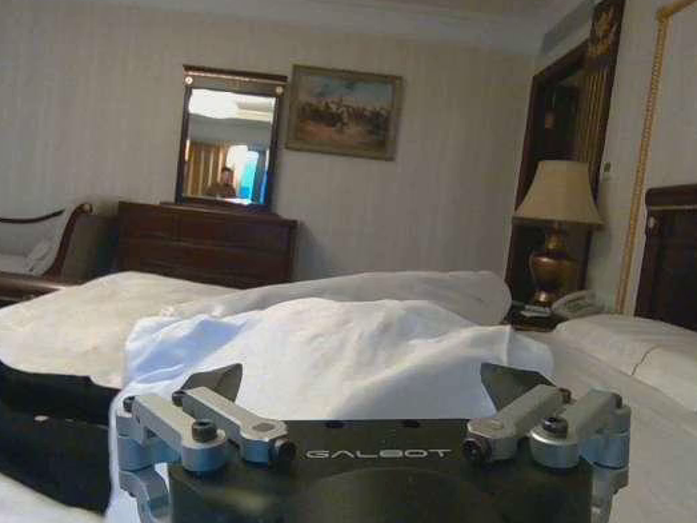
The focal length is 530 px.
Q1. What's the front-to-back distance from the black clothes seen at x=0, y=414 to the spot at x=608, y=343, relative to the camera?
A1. 107 cm

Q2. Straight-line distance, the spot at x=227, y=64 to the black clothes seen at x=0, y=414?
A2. 353 cm

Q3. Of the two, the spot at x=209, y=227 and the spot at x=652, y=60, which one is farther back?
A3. The spot at x=209, y=227

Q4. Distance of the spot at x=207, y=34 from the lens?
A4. 369 cm

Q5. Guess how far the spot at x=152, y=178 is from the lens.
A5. 375 cm

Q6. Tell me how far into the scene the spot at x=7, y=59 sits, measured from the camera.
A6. 365 cm

